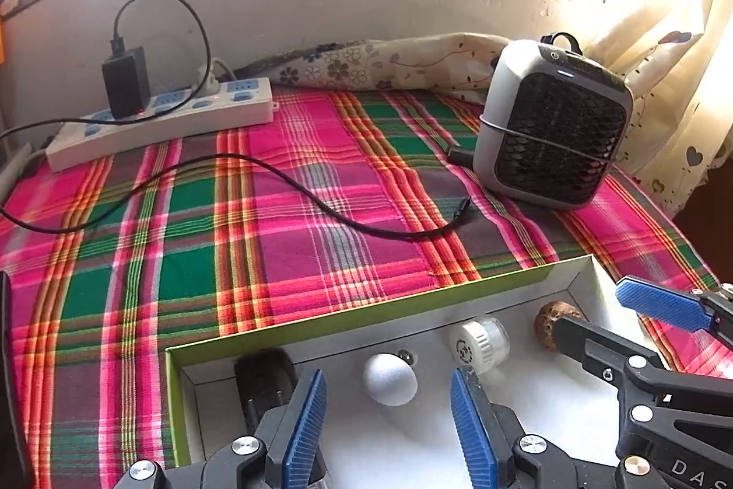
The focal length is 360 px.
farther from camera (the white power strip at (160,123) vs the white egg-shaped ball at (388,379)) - the white power strip
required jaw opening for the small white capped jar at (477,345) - 3 cm
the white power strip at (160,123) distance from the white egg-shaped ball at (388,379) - 31 cm
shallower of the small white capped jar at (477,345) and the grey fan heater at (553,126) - the small white capped jar
